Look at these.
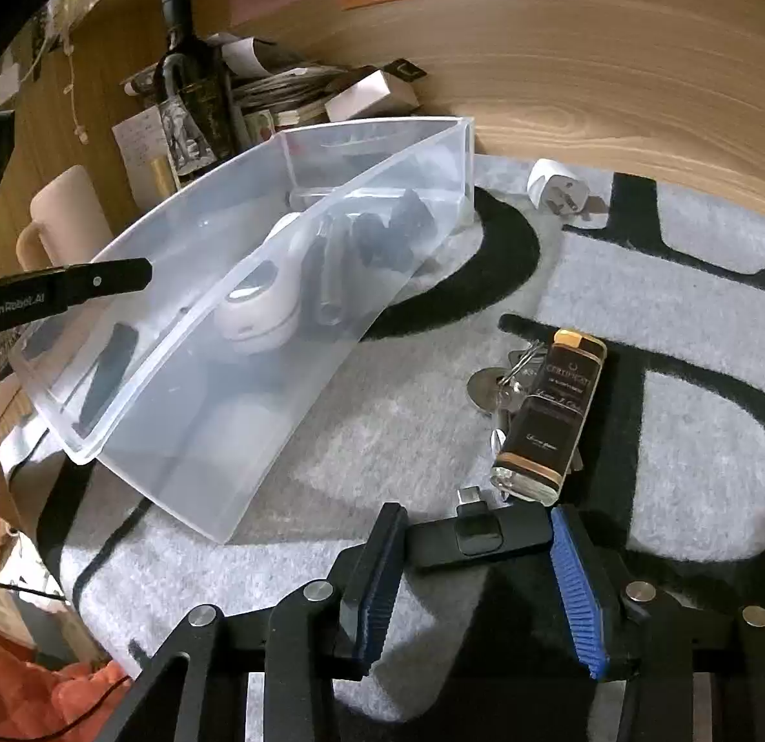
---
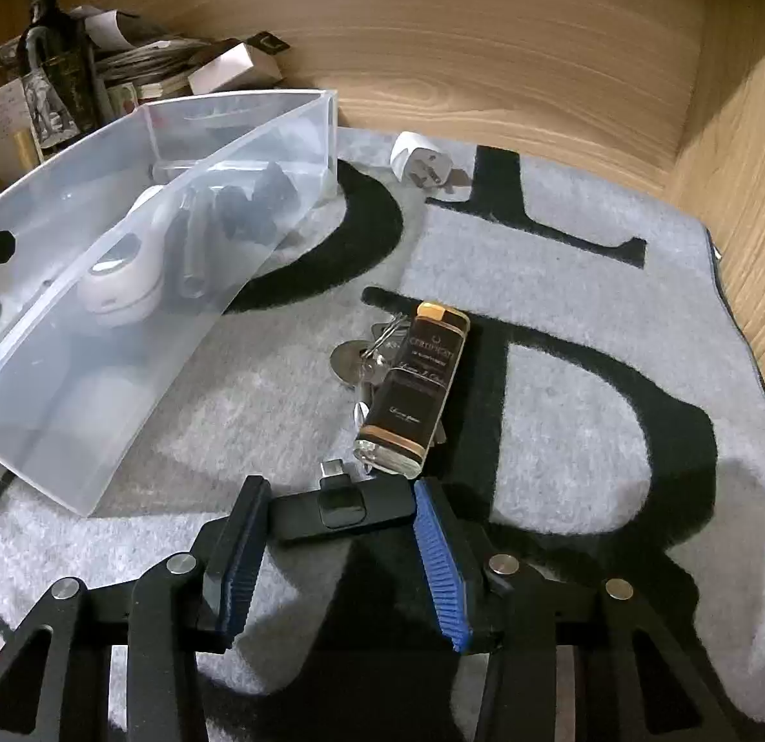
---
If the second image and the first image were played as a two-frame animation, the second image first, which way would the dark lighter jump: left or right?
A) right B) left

A)

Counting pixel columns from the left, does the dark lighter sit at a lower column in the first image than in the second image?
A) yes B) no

B)

